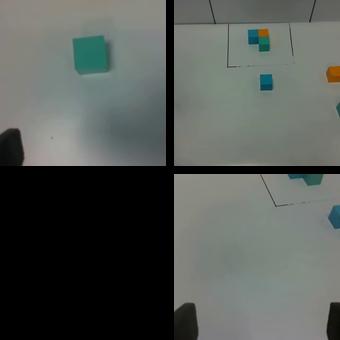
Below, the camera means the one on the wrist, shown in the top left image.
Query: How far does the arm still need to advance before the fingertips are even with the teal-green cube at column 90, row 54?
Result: about 15.5 cm
